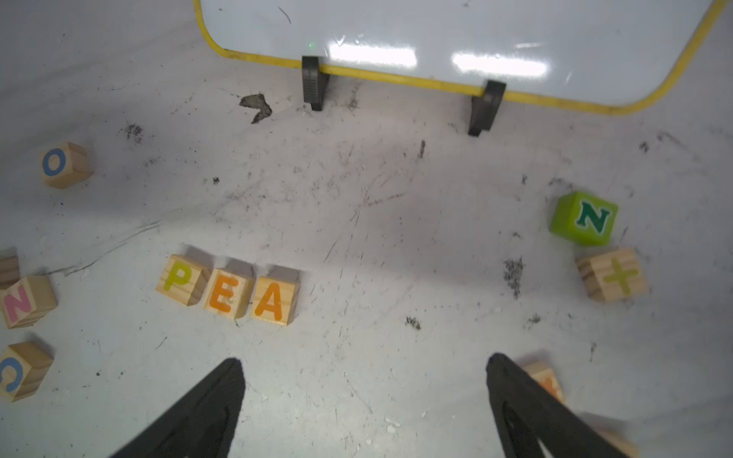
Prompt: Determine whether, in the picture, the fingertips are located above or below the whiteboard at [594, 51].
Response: below

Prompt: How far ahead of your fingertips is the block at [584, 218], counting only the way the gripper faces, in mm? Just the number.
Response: 102

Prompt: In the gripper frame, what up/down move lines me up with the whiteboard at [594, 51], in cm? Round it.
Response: 11 up

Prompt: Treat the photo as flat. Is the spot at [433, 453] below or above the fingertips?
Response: below

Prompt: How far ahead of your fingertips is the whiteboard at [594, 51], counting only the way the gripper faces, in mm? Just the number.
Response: 134

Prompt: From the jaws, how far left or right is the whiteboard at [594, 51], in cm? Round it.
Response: 15 right

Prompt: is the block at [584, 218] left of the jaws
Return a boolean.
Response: false

